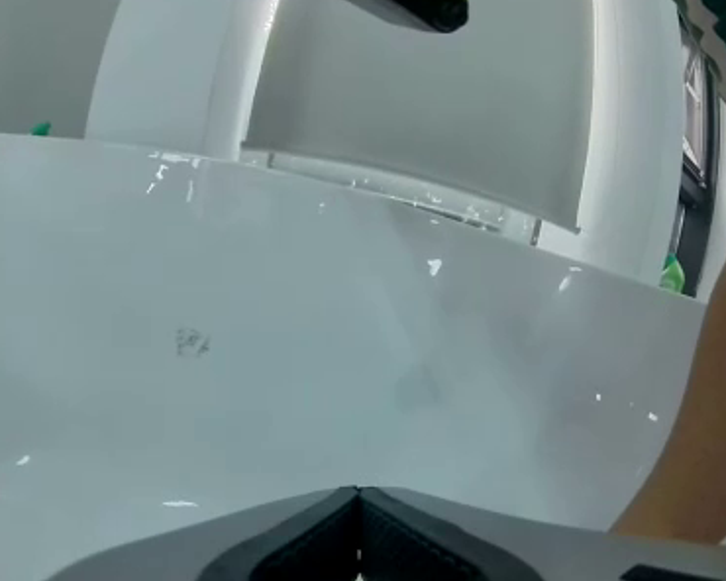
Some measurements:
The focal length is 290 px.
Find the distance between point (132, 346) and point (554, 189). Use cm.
83.8 centimeters
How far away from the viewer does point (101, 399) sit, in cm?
27.0 centimeters
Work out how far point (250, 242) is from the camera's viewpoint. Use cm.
30.2 centimeters
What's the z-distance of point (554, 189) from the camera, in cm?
62.2 centimeters
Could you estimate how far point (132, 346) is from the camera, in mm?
287 millimeters
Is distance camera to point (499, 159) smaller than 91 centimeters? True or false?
true
